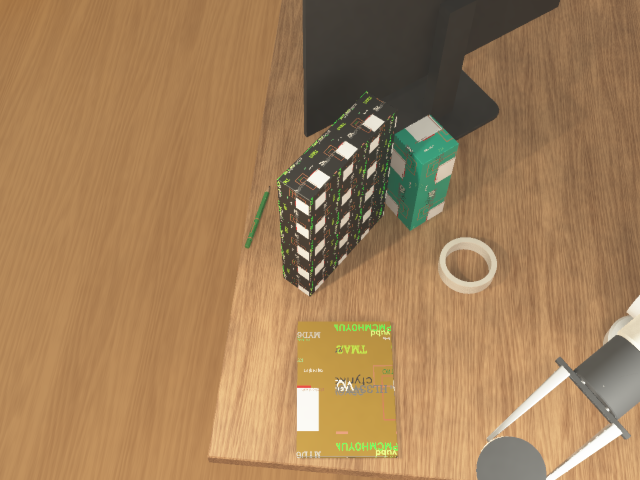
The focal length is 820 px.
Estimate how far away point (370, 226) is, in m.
1.39
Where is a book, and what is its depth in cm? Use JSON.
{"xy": [345, 390], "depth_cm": 124.1}
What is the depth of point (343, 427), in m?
1.21
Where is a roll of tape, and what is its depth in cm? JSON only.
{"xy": [472, 246], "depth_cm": 137.2}
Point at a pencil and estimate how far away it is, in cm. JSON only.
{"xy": [257, 218], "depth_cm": 140.3}
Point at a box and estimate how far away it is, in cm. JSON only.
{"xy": [420, 171], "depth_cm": 125.6}
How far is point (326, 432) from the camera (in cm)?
120.6
